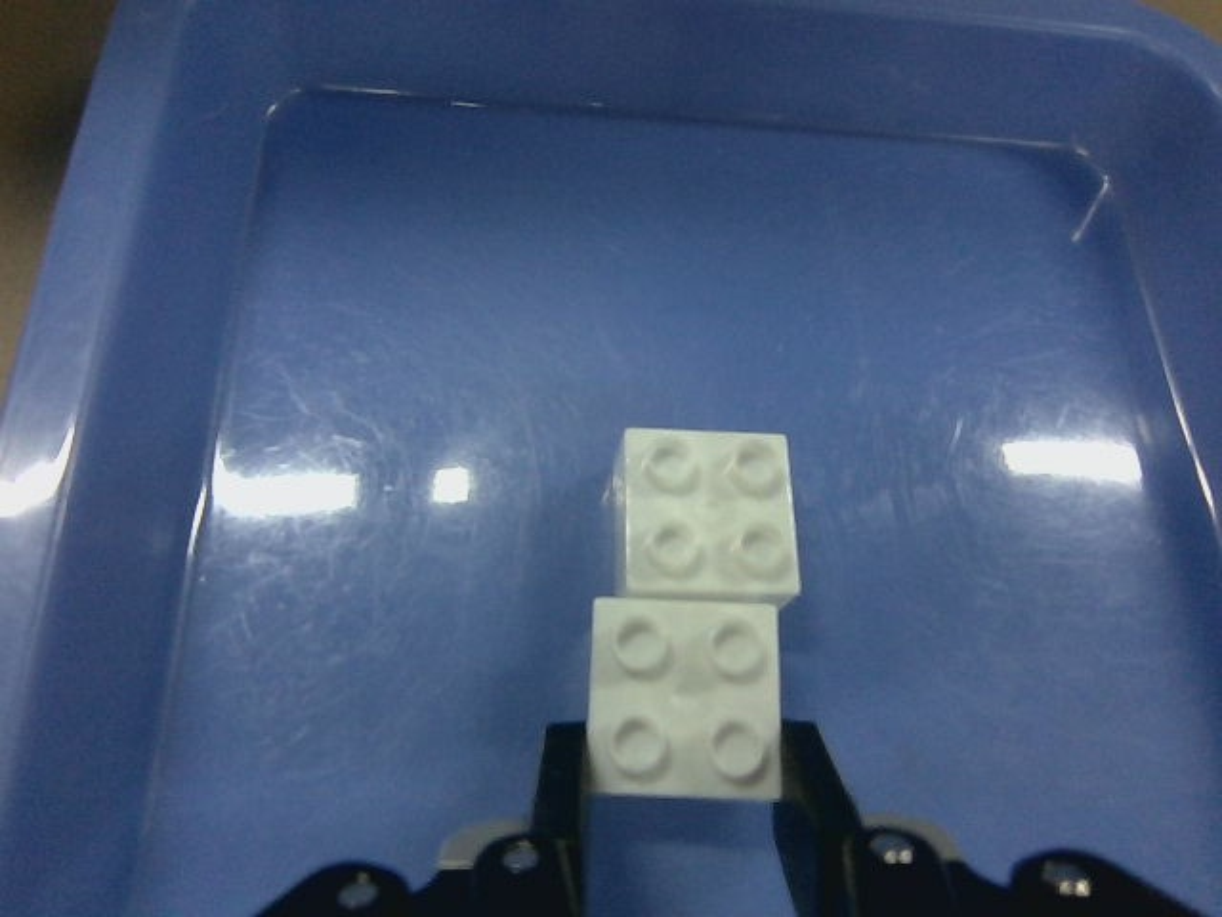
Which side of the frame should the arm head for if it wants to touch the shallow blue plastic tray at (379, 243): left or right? Left.
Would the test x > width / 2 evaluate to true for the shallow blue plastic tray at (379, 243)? No.
